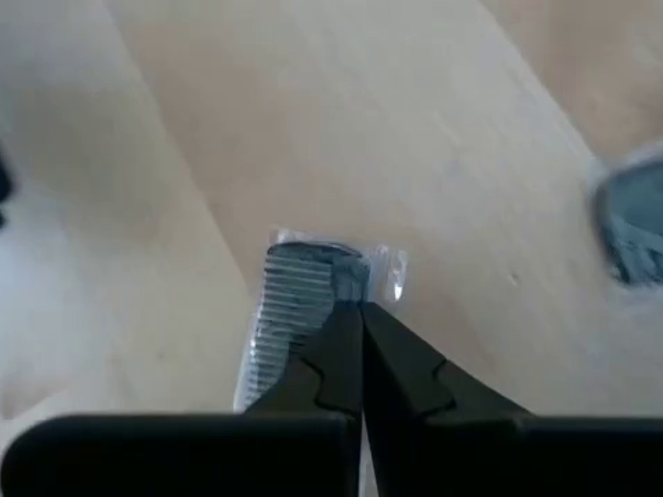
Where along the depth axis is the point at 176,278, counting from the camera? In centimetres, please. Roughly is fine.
I'd say 13 centimetres.
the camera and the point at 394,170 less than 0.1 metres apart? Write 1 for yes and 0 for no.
0
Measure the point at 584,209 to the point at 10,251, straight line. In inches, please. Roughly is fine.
Roughly 7 inches in a straight line.
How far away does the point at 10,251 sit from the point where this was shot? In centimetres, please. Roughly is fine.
I'd say 15 centimetres.
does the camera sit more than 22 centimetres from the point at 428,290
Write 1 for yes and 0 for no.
0
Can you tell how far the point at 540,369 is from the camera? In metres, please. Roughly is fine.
Somewhere near 0.11 metres.
